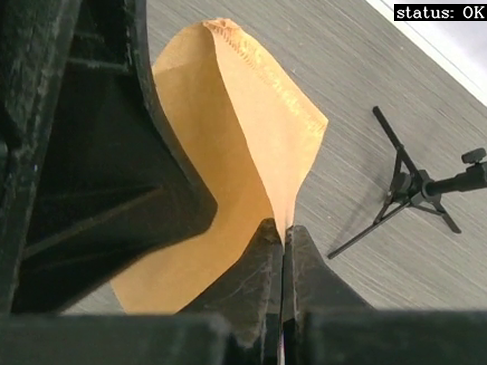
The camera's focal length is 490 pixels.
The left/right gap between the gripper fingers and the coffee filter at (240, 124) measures 12 mm left.
